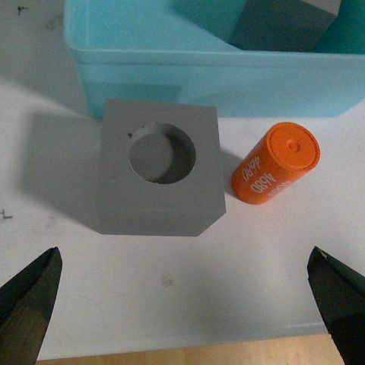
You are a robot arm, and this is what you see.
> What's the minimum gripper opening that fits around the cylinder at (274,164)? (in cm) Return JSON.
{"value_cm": 4.3}
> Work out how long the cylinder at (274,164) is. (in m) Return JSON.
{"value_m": 0.085}
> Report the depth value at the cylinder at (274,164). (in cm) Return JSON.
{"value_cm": 23.2}
